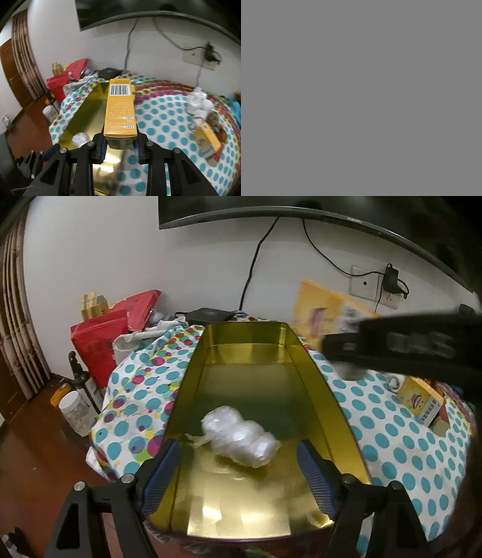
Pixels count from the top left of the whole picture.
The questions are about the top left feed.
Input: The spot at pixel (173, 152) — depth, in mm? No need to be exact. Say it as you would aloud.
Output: sixty-four millimetres
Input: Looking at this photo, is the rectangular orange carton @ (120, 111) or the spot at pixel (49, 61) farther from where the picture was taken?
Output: the spot at pixel (49, 61)
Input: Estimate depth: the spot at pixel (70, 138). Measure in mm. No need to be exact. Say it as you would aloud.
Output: two hundred fourteen millimetres
